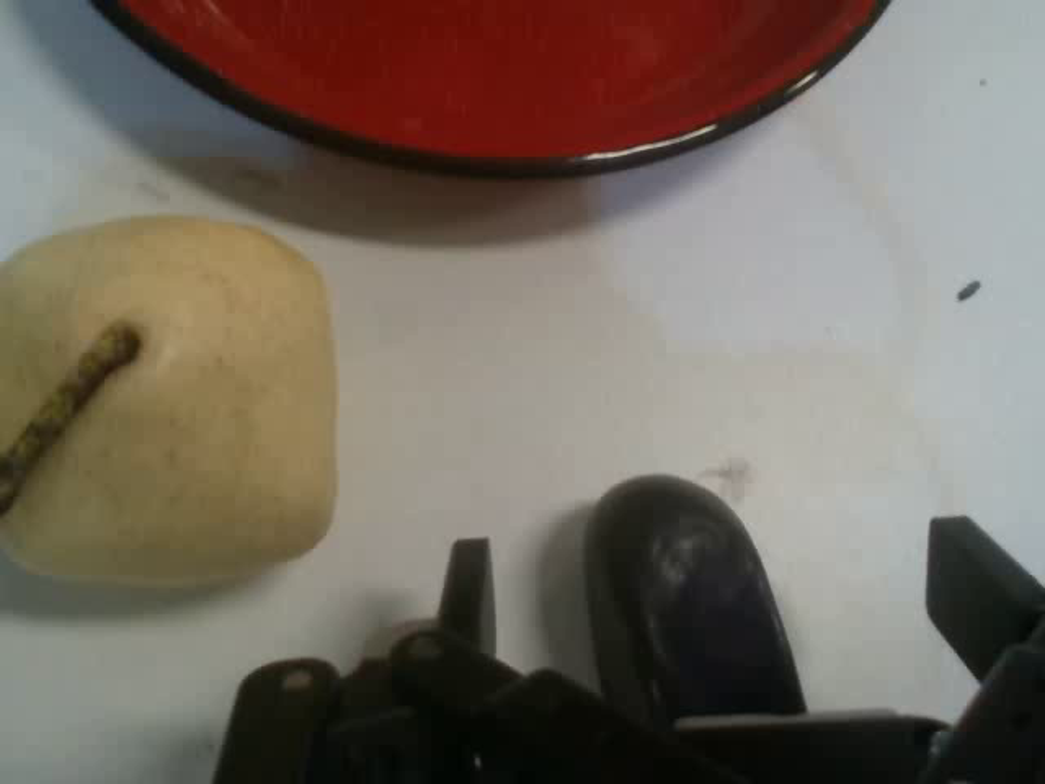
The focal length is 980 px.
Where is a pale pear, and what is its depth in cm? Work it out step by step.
Position in the image: (193, 472)
Opposite edges: (168, 218), (168, 583)
Size in the image = 583 - 218 = 365 px
Physical size ≈ 6.4 cm
Distance from the camera = focal length * physical size / size in the image = 980 * 6.4 / 365 = 17.2 cm
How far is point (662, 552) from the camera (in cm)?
20.2
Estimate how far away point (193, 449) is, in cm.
15.4
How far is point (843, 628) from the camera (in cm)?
24.0
